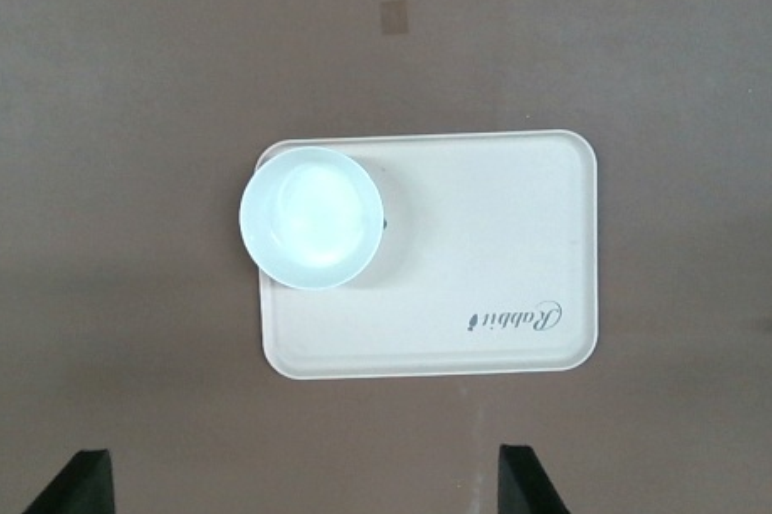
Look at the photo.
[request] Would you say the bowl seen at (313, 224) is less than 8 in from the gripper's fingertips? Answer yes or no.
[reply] no
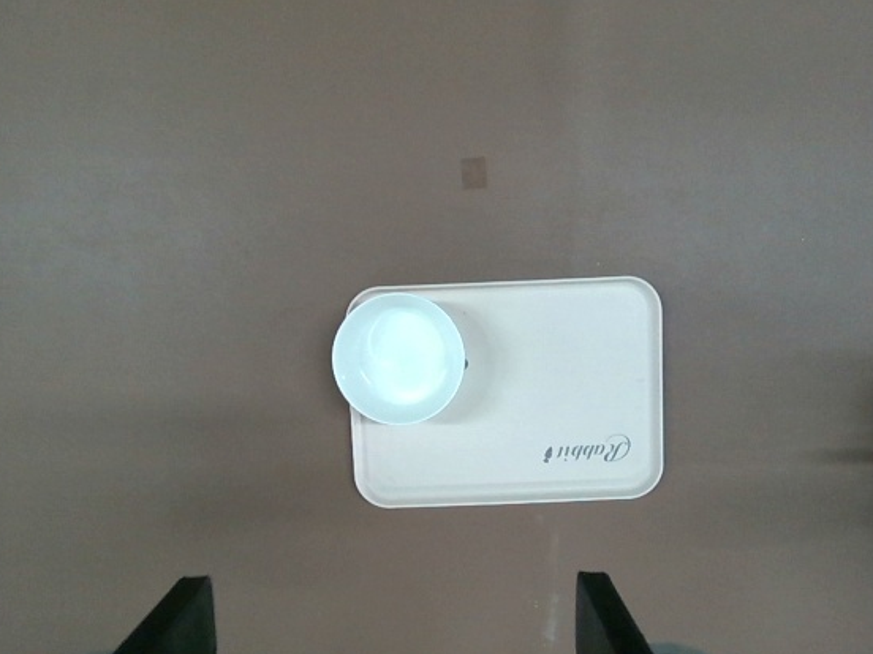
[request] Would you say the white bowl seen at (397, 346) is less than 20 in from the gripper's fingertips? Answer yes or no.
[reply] yes
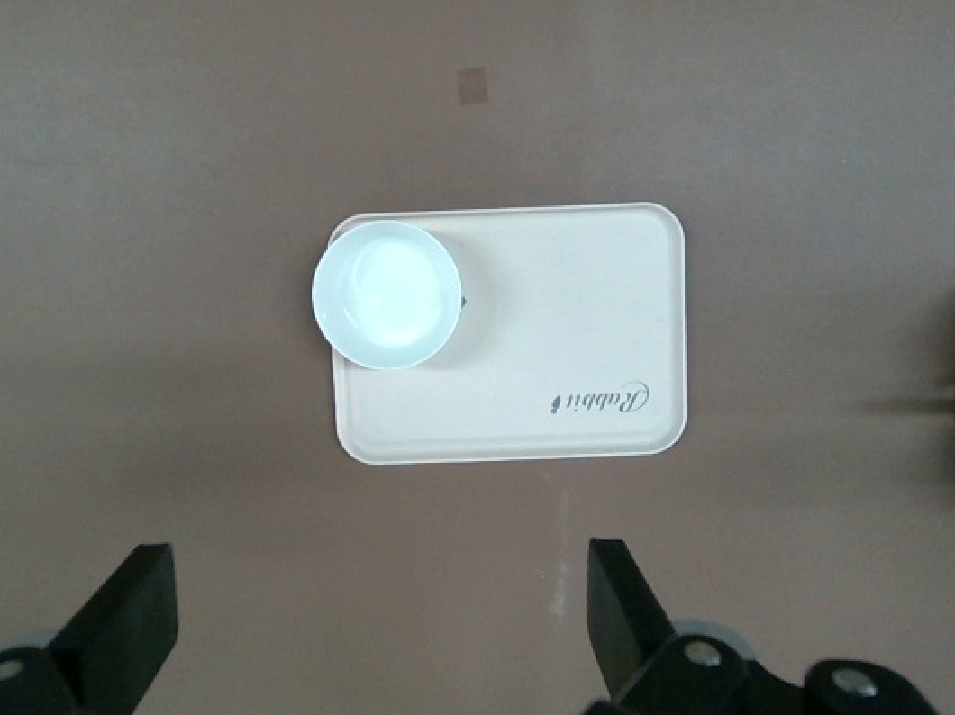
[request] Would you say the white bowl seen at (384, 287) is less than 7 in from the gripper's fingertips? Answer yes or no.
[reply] no
